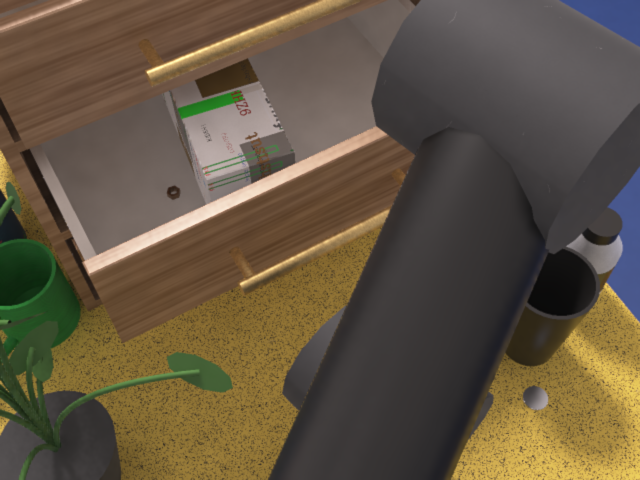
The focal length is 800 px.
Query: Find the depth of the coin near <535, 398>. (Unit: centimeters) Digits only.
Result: 67.0
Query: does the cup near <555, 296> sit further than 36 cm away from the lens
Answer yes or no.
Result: Yes.
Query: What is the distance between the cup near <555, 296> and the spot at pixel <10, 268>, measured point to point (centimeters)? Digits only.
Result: 46.9
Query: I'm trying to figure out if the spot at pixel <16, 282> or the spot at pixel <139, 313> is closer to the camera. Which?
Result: spot at pixel <139, 313>
